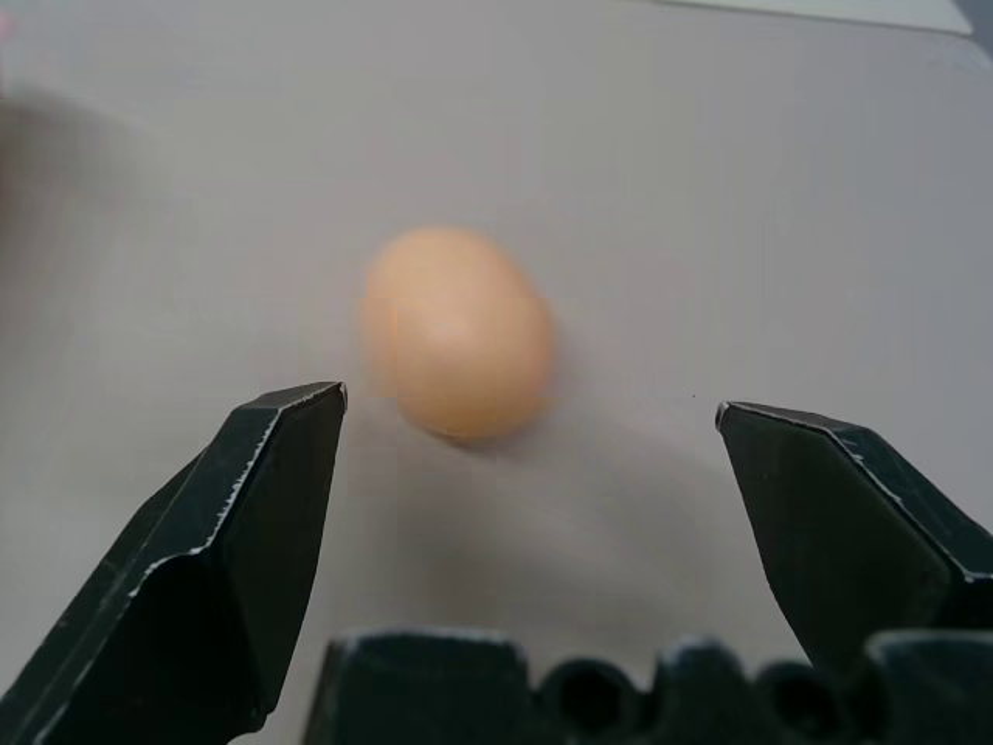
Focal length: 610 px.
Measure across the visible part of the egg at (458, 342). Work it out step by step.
True span ≈ 4.8 cm
Edge pixels: (458, 228), (458, 440)
Span in the image = 440 - 228 = 212 px
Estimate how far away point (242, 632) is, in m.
0.061
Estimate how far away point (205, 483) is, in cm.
6.3
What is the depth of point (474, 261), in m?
0.132
